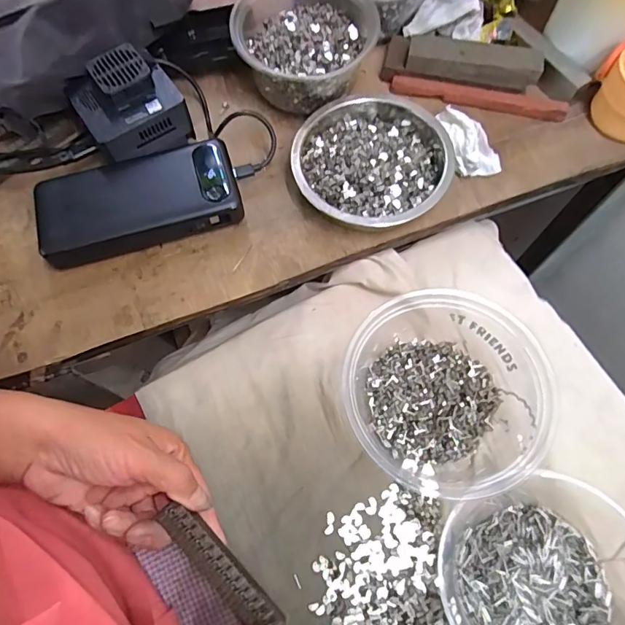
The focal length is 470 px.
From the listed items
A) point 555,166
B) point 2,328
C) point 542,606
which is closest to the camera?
point 542,606

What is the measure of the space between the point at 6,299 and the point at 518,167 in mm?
426

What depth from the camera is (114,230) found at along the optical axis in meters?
0.354

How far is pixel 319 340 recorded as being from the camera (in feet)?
1.220

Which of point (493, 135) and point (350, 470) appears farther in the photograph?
point (493, 135)

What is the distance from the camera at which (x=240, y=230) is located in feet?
1.248

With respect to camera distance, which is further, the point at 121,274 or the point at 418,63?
the point at 418,63

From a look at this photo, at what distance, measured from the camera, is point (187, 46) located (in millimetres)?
446

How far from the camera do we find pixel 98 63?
14.70 inches

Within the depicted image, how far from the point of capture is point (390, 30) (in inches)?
17.11

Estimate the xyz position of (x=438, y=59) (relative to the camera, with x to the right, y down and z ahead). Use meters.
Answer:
(0.107, -0.215, 0.412)

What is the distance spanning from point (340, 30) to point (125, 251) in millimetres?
255

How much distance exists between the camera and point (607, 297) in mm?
588

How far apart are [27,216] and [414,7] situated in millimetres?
382

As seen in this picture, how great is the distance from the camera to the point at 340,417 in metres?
0.347

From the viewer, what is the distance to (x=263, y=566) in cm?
30.8

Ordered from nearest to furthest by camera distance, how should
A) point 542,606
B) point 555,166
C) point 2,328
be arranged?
1. point 542,606
2. point 2,328
3. point 555,166

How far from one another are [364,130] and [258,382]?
0.226 m

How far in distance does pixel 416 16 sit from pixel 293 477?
0.406m

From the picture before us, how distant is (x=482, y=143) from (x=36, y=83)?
35.8 centimetres

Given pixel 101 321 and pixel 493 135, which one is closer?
pixel 101 321

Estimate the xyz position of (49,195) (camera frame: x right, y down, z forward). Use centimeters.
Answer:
(-20.9, -9.3, 36.8)

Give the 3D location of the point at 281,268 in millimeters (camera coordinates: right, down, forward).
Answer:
(-24, -34, 367)
